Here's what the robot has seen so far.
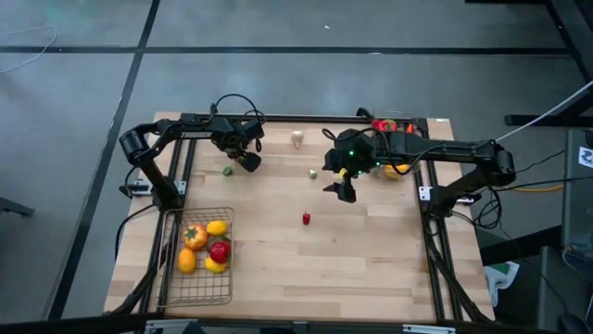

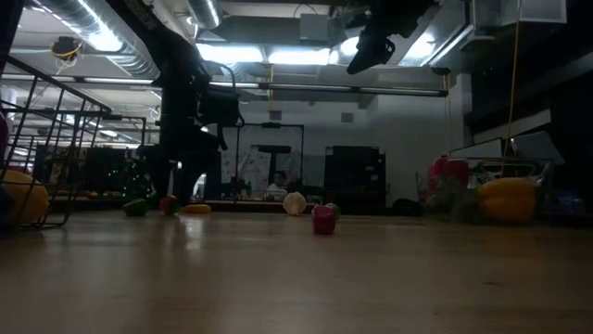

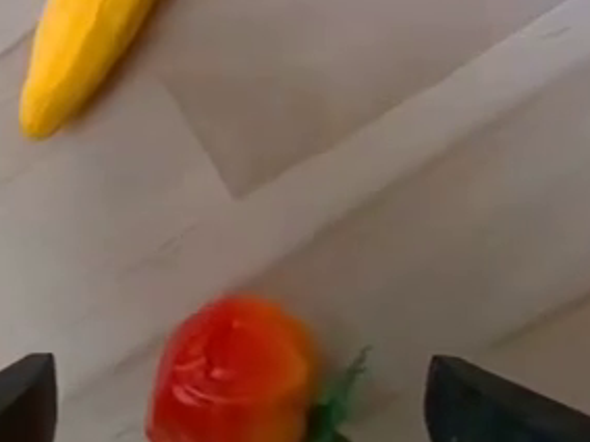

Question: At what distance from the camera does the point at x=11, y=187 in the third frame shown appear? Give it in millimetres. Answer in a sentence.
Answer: The point at x=11, y=187 in the third frame shown sits 124 mm from the camera.

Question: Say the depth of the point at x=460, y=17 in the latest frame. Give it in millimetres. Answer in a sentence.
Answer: Relative to the camera, the point at x=460, y=17 in the latest frame sits at a depth of 117 mm.

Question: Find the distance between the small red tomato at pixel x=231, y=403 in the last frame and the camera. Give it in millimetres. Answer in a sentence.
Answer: The small red tomato at pixel x=231, y=403 in the last frame sits 95 mm from the camera.

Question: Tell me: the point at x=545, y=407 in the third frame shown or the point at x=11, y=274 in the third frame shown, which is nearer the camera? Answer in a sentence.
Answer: Looking at the point at x=545, y=407 in the third frame shown and the point at x=11, y=274 in the third frame shown, the camera sits closer to the point at x=545, y=407 in the third frame shown.

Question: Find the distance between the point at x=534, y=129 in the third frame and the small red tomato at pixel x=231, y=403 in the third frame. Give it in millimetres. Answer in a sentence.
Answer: The distance of the point at x=534, y=129 in the third frame from the small red tomato at pixel x=231, y=403 in the third frame is about 67 mm.

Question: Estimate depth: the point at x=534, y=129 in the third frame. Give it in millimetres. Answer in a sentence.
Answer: Relative to the camera, the point at x=534, y=129 in the third frame sits at a depth of 119 mm.

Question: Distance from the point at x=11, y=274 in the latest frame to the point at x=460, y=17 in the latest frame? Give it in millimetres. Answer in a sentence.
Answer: Between the point at x=460, y=17 in the latest frame and the point at x=11, y=274 in the latest frame, the distance is 93 mm.

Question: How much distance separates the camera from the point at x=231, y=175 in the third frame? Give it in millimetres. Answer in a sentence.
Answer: The picture puts the point at x=231, y=175 in the third frame at a depth of 122 mm.

